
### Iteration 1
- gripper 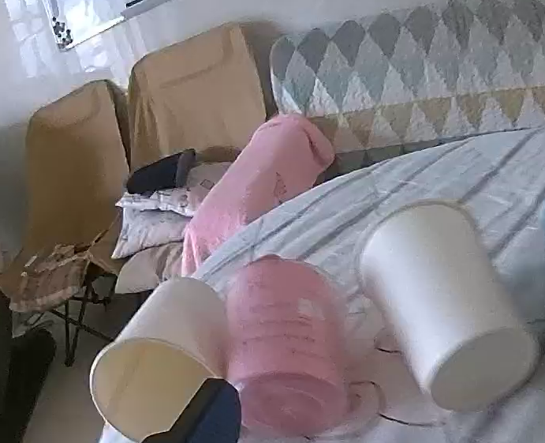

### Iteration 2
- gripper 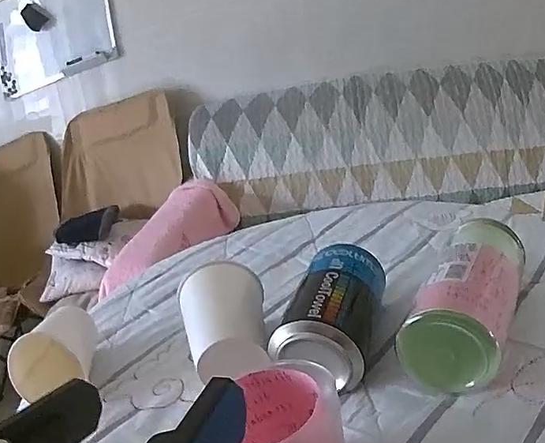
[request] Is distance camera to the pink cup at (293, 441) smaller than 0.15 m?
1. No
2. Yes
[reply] 1
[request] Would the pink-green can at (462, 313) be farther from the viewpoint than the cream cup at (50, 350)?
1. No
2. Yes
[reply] 1
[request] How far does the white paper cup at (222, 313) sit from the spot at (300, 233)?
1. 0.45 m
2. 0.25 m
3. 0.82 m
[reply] 2
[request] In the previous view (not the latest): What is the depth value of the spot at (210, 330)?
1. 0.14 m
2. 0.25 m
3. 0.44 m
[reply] 2
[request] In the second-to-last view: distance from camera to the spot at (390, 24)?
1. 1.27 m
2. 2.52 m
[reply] 1
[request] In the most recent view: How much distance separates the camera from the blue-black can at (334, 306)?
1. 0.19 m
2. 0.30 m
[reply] 2
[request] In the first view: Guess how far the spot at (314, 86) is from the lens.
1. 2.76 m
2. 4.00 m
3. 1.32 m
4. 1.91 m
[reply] 3
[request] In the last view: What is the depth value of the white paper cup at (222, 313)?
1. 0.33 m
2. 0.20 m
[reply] 1
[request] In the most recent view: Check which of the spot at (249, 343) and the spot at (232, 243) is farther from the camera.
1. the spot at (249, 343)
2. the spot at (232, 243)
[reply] 2
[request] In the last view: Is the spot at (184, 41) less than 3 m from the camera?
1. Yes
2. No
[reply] 1
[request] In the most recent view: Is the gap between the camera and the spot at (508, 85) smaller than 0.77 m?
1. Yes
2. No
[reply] 2
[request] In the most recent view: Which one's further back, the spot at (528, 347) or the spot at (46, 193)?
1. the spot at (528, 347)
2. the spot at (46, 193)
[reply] 2
